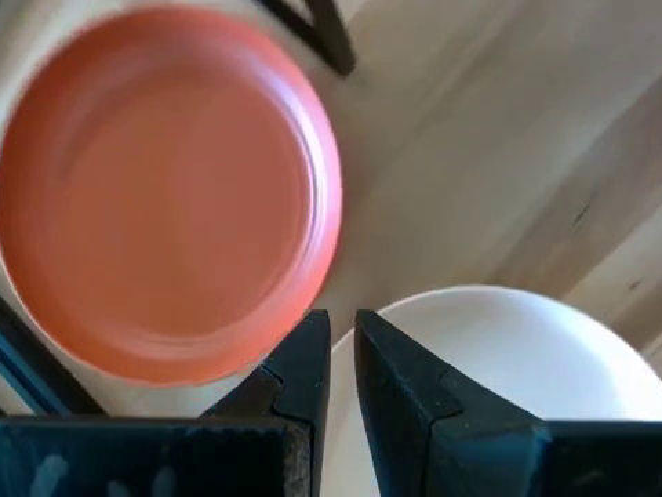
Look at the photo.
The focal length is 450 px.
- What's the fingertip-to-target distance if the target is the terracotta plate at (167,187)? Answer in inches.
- 7.3in.
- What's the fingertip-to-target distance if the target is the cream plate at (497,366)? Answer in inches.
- 6.0in.
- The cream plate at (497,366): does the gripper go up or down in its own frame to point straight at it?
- Down.
